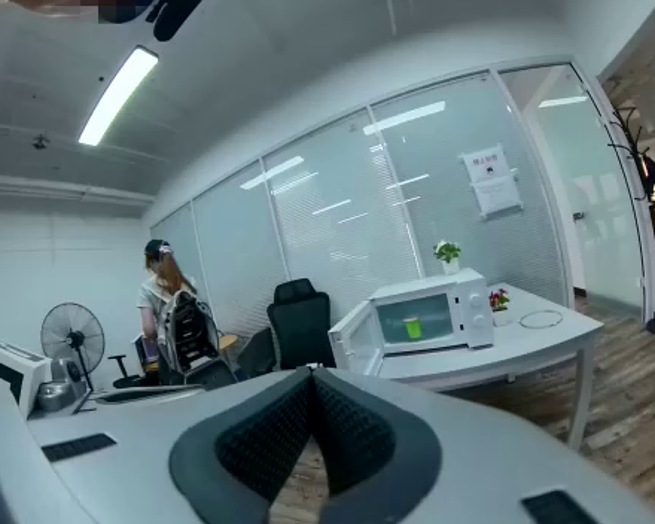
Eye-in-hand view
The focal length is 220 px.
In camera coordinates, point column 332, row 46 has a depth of 6 ft.
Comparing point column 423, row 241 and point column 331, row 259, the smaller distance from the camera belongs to point column 423, row 241.
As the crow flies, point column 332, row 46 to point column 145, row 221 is 12 ft.
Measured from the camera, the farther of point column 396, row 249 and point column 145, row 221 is point column 145, row 221.
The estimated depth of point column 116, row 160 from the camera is 8 ft.
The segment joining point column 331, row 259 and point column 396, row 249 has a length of 2 ft.
